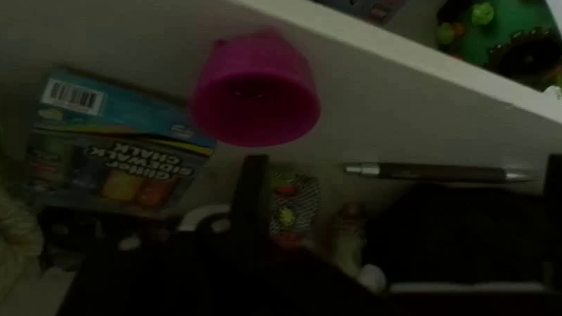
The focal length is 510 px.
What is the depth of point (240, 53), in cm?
23.6
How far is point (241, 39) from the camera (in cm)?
24.6
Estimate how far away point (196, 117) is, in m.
0.249
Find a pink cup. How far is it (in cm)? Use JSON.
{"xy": [255, 108], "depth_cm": 26.7}
